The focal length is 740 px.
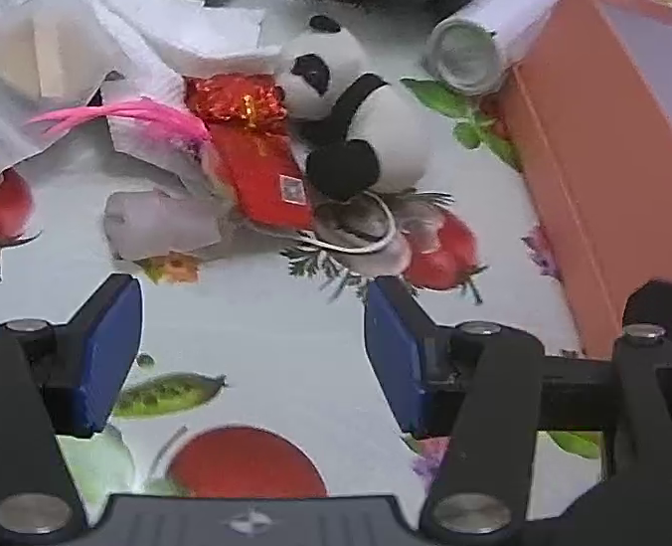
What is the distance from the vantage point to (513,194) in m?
0.489

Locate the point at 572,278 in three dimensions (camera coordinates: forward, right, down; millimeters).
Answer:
(443, 145, 8)

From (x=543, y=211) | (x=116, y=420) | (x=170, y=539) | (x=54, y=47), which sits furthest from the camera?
(x=543, y=211)

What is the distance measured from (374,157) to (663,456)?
33.8 centimetres

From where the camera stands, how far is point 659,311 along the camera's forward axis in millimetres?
176

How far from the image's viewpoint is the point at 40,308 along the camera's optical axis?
31.2cm

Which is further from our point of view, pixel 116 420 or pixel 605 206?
pixel 605 206

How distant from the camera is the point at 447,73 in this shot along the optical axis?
53.0cm

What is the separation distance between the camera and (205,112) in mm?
375

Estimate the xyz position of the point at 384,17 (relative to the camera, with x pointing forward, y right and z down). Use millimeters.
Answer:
(557, 40, -198)

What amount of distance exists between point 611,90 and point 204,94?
243 millimetres

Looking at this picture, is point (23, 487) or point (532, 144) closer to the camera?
point (23, 487)

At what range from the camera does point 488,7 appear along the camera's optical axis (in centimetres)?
51.7

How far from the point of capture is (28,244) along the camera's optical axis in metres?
0.327

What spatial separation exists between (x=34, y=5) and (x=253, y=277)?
0.182m

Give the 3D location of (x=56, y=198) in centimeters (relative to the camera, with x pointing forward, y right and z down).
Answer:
(35.0, -13.8, -3.4)

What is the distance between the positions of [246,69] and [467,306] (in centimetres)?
18.1

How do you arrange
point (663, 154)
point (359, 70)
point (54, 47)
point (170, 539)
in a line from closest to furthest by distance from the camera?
point (170, 539), point (54, 47), point (663, 154), point (359, 70)

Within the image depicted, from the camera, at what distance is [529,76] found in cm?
51.1

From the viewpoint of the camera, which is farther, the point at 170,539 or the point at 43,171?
the point at 43,171

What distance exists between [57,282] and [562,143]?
323mm

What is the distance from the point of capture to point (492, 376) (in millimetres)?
95

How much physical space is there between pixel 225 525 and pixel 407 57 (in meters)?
0.510
